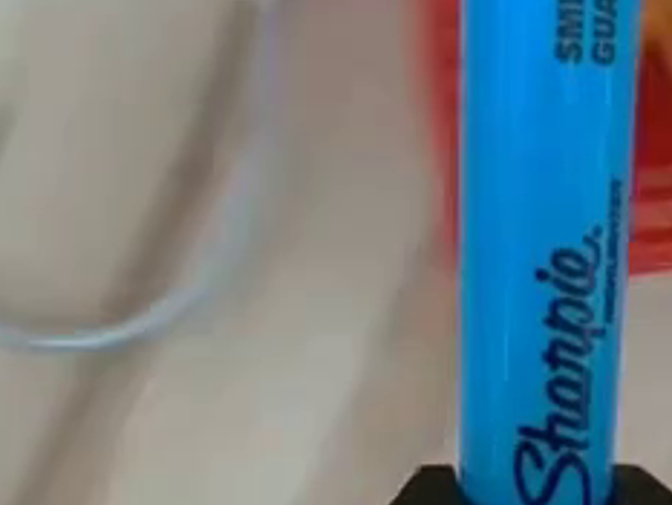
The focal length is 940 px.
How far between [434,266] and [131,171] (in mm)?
68

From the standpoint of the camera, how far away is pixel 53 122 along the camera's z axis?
0.688ft

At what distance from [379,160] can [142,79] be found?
5.2 cm

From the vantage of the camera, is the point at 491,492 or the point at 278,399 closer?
the point at 491,492

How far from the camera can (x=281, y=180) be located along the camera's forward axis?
20.7cm

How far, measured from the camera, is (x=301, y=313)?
21.1 cm

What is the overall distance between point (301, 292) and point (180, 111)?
0.151 ft

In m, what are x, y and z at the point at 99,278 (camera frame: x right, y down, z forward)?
(-0.051, 0.006, 0.213)

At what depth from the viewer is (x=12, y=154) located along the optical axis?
211 mm

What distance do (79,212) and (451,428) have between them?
9.5cm

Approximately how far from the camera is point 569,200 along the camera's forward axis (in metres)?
0.088

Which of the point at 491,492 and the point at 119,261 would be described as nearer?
the point at 491,492

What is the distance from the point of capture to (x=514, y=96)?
0.088m

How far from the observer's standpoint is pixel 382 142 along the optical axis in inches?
8.06

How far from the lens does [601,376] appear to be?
9.0 centimetres

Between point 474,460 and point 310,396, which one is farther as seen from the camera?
point 310,396

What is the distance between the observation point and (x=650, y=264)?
0.149 meters

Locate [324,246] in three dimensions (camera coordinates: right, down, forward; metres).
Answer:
(-0.002, -0.001, 0.208)

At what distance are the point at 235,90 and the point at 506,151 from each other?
12.5 centimetres

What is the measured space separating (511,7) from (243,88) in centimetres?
12.3

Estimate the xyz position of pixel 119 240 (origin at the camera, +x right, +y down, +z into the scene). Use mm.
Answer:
(-46, -2, 212)
